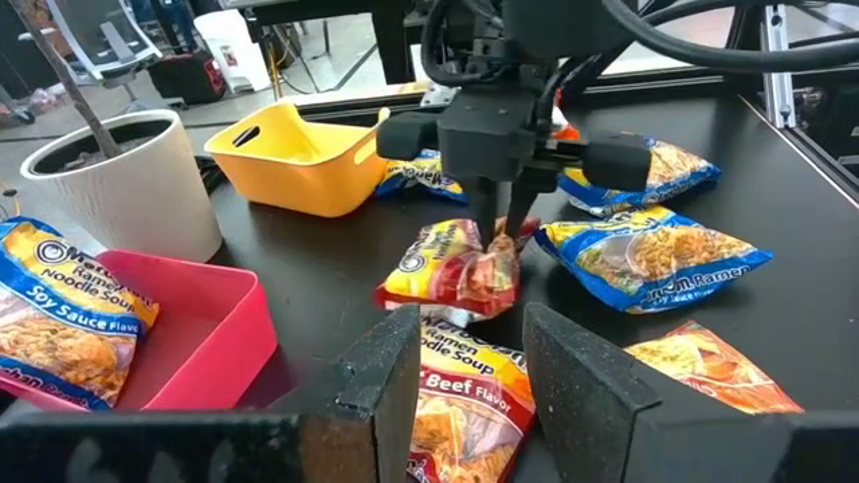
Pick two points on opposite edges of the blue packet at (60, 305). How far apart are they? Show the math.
Physical span ≈ 11.0 cm
Edge pixels: (23, 384), (86, 253)
Span in pixels = √((86 - 23)² + (384 - 253)²) = 145 px
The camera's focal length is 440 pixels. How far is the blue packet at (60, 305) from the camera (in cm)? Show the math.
Distance from the camera = focal length × physical span / span in pixels = 440 × 11.0 / 145 = 33.4 cm
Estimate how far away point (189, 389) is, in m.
0.274
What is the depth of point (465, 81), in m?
0.276
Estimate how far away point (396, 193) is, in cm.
51.2
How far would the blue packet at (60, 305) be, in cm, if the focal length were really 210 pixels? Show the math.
Distance from the camera = focal length × physical span / span in pixels = 210 × 11.0 / 145 = 15.9 cm
